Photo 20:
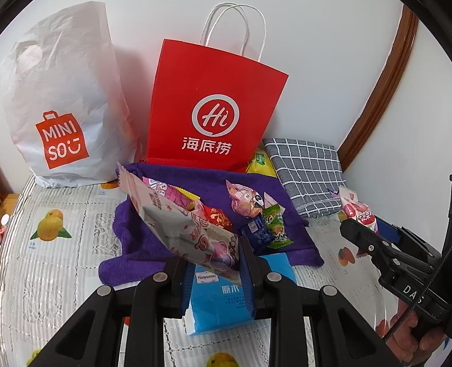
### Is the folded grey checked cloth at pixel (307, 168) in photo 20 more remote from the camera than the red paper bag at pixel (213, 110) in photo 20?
yes

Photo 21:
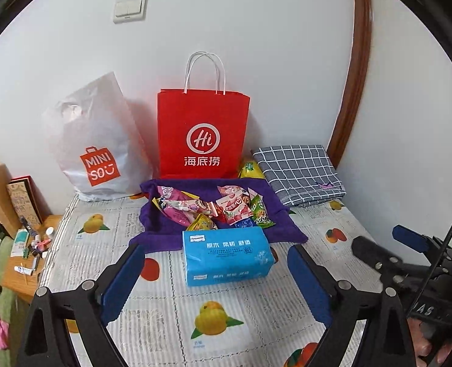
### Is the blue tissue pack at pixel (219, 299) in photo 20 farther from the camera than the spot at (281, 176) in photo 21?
no

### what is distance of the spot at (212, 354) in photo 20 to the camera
about 6.4 in

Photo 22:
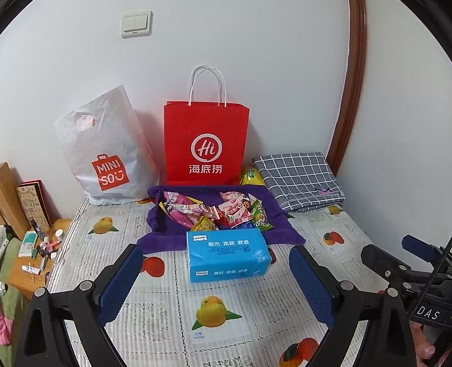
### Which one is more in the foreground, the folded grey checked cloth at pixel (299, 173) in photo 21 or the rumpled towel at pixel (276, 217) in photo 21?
the rumpled towel

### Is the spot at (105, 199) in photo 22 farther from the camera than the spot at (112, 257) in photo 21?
yes

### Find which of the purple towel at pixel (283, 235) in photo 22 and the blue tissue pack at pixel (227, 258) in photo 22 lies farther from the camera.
the purple towel

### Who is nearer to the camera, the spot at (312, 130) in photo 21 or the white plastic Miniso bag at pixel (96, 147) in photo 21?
the white plastic Miniso bag at pixel (96, 147) in photo 21

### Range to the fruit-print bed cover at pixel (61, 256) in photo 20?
about 7.0 in

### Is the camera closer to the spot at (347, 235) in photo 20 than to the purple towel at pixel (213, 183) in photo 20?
yes

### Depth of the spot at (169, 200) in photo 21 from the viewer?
about 14.9 in

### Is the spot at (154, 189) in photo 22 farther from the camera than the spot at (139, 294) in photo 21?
yes

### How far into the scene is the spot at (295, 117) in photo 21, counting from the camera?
about 24.2 in

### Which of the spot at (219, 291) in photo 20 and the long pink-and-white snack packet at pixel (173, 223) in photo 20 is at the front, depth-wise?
the long pink-and-white snack packet at pixel (173, 223) in photo 20

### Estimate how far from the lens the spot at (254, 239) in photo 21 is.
about 12.9 in

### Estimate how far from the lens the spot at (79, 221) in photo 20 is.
about 9.2 in

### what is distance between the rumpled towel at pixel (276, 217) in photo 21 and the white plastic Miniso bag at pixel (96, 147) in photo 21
about 18.5 in

